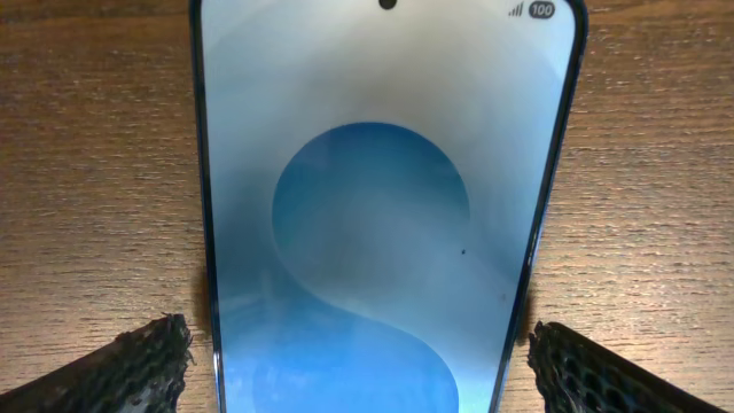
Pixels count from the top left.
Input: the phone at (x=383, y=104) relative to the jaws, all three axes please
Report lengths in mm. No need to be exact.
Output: right by 4, up by 56, forward by 13
